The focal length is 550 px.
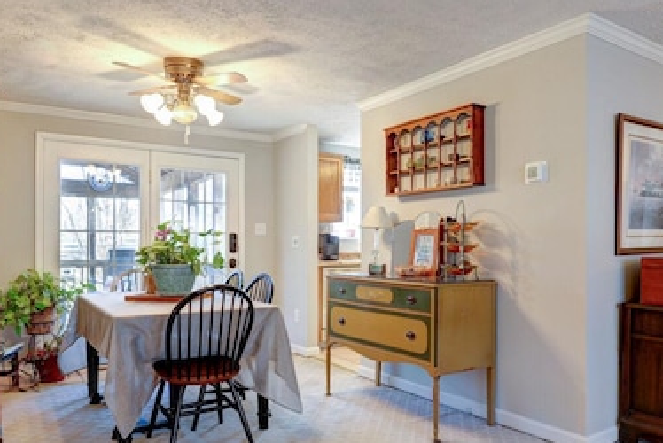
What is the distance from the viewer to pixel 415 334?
3.19 m

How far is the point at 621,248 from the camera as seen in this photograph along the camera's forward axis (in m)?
3.04

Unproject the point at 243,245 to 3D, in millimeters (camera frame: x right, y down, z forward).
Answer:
(-902, 259, 5901)

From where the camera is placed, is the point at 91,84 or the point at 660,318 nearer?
the point at 660,318

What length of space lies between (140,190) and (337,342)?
261 cm

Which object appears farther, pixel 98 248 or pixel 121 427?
pixel 98 248

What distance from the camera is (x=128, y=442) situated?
2.93 m

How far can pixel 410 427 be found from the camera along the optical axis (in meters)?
3.29

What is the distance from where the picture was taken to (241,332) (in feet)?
10.4

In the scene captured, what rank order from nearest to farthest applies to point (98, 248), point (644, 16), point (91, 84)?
point (644, 16) < point (91, 84) < point (98, 248)

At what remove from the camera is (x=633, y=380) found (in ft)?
9.70

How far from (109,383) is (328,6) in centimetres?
222

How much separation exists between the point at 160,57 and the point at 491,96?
2.12 meters

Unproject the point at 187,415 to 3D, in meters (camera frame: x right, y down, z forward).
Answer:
(-0.87, 1.18, 3.39)

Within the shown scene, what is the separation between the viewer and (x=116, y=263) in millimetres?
5276

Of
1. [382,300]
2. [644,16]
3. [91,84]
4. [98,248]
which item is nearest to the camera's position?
[644,16]

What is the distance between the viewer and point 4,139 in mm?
4910

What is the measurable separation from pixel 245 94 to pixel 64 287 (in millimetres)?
2357

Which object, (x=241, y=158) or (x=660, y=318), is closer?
(x=660, y=318)

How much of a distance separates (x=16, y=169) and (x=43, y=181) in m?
0.21

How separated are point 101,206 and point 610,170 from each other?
4.28 meters

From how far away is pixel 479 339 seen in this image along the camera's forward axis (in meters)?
3.27

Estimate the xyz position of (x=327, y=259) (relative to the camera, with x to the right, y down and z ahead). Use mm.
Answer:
(-32, 414, 5928)
